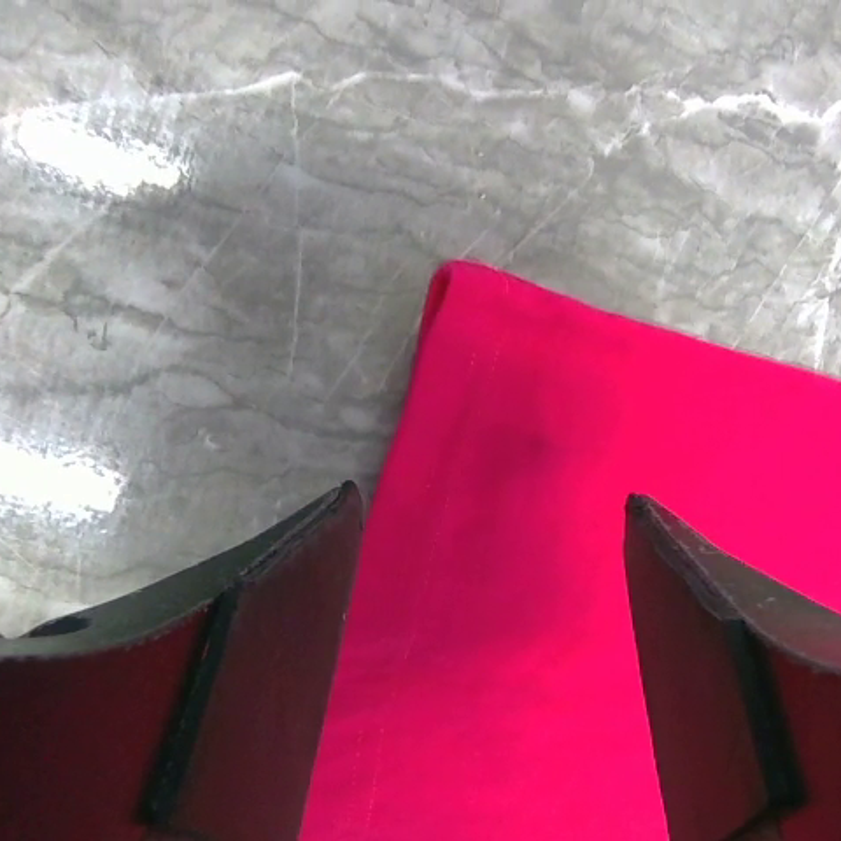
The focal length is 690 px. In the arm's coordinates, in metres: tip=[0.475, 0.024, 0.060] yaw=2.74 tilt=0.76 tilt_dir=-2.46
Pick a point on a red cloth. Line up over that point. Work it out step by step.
Red cloth: pixel (487, 719)
Spot straight below the gripper: (434, 458)
Offset right in the picture ≈ 0.018 m
Offset up in the picture ≈ -0.088 m
Picture right, in the arm's axes = (cos(yaw), sin(yaw)) = (cos(2.74), sin(2.74)) = (-0.920, 0.391)
Picture up, in the arm's axes = (-sin(yaw), cos(yaw)) = (-0.391, -0.920)
Move = offset right × picture right + offset up × picture up = 0.018 × (-0.920, 0.391) + (-0.088) × (-0.391, -0.920) = (0.018, 0.088) m
New position = tip + move = (0.475, 0.024) + (0.018, 0.088) = (0.493, 0.112) m
Length of the move = √(0.018² + 0.088²) = 0.090 m
Lined up before the move (within 0.02 m)? 0.090 ≥ 0.02, so no
